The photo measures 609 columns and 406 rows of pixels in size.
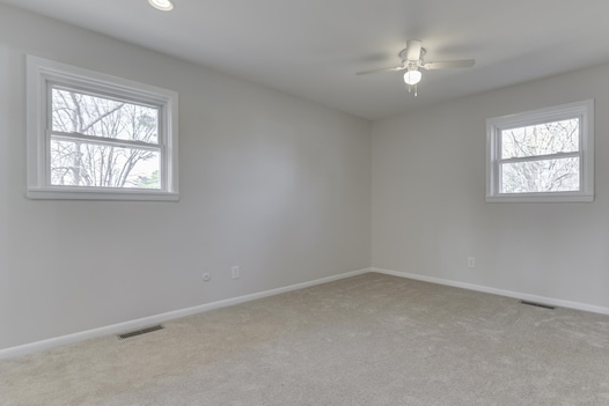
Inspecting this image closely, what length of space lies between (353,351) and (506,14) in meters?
2.83

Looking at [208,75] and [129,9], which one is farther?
[208,75]

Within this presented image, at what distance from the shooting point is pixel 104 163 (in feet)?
9.99

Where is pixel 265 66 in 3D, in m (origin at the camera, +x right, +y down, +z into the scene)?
(-0.39, -1.44, 3.53)

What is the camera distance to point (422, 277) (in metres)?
4.72

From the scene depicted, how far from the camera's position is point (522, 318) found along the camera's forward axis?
301 cm

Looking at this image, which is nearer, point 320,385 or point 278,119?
point 320,385

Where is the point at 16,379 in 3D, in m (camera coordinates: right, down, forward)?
(-1.83, 1.14, 2.21)

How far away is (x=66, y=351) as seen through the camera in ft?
8.61

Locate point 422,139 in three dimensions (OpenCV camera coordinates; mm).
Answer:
(1753, -940, 4735)

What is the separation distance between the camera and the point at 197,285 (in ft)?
11.5

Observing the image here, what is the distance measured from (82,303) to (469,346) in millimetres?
3176

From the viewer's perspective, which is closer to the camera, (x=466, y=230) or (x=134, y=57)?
(x=134, y=57)

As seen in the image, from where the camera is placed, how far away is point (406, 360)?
2.28m

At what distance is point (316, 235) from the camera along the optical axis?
15.4ft

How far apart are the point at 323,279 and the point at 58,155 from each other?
333cm

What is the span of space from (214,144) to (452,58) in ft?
8.50

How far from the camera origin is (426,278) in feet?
15.3

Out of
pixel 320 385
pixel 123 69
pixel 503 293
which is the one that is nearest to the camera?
pixel 320 385

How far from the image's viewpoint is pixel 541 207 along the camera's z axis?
3.57m

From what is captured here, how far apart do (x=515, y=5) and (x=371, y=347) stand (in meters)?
2.78

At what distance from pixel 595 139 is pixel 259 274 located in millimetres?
3967

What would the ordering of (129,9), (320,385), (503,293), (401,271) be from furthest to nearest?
(401,271) → (503,293) → (129,9) → (320,385)
